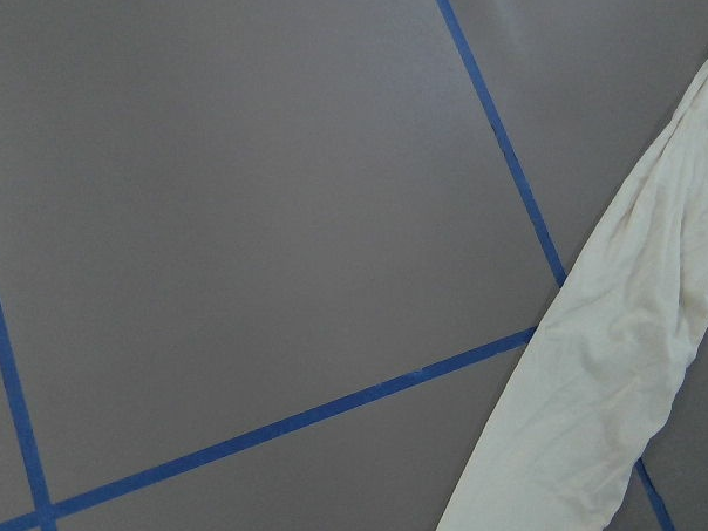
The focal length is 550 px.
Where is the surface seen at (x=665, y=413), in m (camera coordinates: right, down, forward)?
(0.231, 0.110, 0.401)

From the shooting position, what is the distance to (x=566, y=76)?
1.540 ft

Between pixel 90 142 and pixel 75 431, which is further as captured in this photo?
pixel 90 142

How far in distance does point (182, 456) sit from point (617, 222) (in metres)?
0.375

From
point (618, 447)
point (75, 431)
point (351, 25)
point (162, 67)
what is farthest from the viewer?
point (351, 25)

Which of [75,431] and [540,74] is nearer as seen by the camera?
[75,431]

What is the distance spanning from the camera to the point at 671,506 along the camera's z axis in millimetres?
396

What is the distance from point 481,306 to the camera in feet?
1.359

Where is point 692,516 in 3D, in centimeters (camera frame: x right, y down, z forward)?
(25.0, 18.5, 39.6)

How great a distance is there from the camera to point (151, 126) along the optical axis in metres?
0.414

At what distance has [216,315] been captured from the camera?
389 mm

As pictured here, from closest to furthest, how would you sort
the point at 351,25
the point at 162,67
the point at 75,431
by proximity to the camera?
the point at 75,431
the point at 162,67
the point at 351,25

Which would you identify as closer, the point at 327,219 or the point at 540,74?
the point at 327,219

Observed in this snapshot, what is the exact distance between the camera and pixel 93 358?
1.225 feet

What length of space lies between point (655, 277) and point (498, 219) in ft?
0.430

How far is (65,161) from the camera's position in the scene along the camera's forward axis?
0.401 metres

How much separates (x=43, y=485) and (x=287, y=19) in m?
0.387

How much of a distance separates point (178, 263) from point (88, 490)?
0.529ft

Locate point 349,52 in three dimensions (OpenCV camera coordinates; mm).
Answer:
(-3, -175, 449)

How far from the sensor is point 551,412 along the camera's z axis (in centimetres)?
39.9

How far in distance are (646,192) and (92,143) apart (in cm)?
43.8

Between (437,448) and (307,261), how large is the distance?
0.164 meters

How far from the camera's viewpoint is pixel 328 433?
38.1 cm
